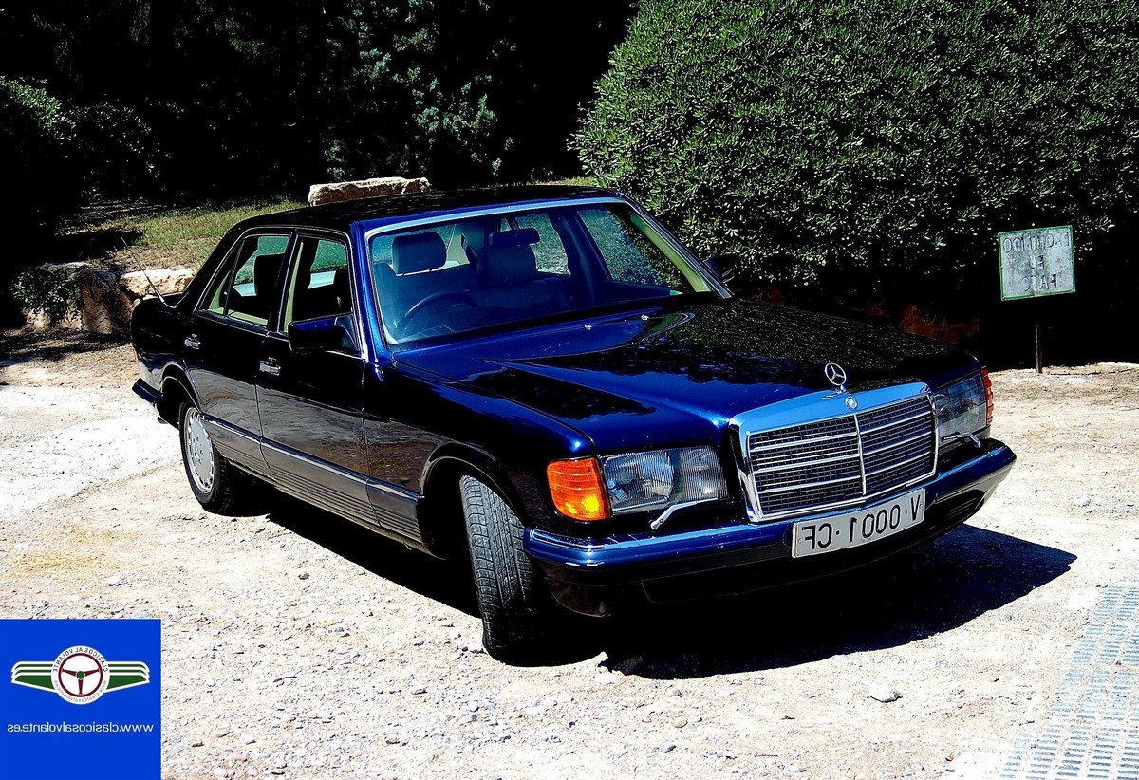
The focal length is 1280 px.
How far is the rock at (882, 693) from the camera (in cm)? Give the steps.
Endpoints: (868, 693), (899, 693)
Physical span ≈ 10.4 cm
Span in the image = 899 − 868 = 31 px
Depth = focal length × physical span / span in the image = 1280 × 10.4 / 31 = 429.4 cm
